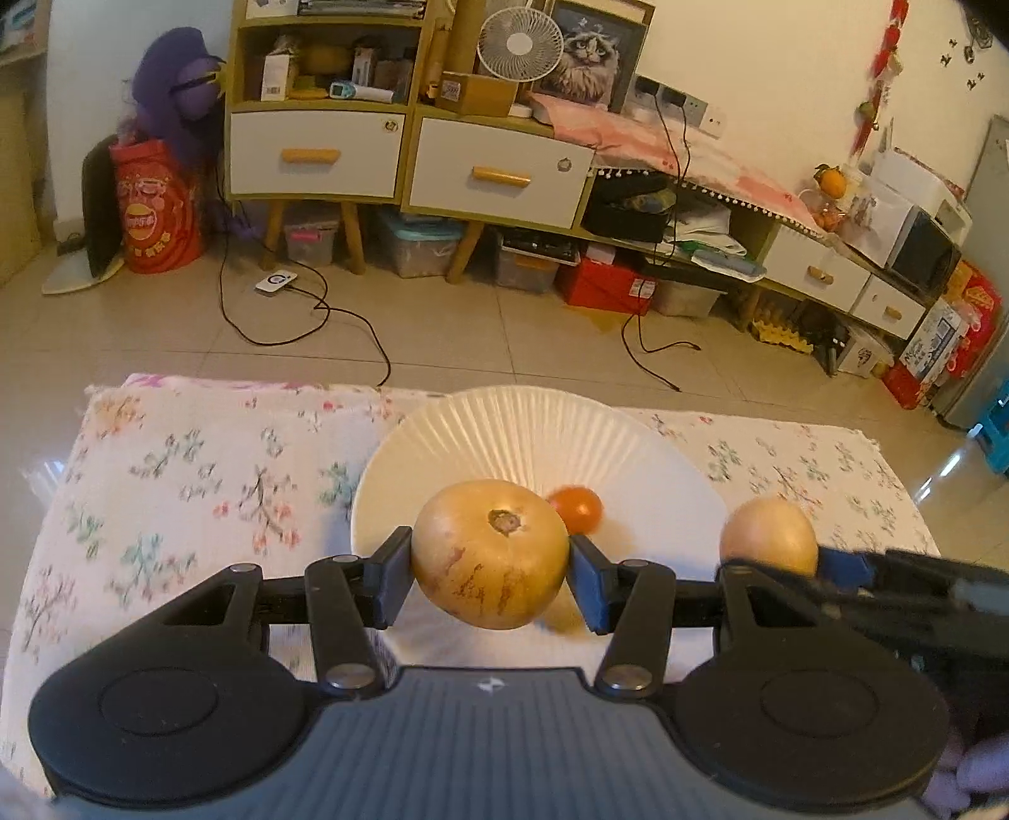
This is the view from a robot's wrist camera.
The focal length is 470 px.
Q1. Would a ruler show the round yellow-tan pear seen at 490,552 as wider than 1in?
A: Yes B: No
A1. A

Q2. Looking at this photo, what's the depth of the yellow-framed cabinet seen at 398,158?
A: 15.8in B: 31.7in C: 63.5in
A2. B

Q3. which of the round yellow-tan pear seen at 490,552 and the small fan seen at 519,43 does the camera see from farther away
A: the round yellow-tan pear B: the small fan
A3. B

